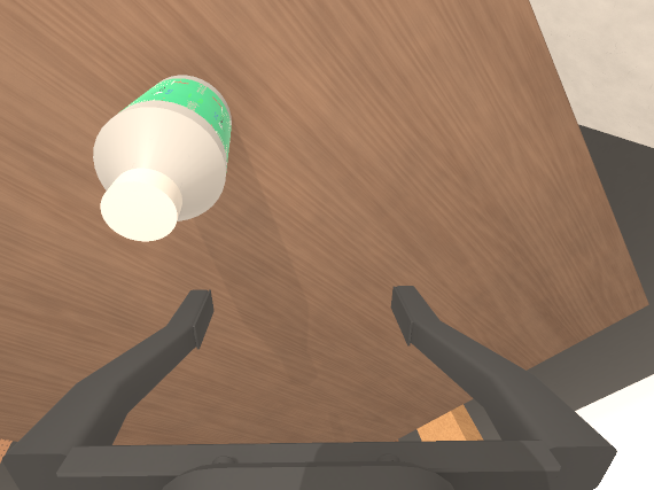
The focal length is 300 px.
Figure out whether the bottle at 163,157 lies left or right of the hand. left
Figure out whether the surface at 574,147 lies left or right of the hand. right
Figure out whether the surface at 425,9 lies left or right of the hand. right
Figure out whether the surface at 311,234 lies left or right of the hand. right
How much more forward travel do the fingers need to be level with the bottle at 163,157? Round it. 1 in
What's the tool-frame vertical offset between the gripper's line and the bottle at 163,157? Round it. up: 2 in
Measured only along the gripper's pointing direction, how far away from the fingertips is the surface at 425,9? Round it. 6 in
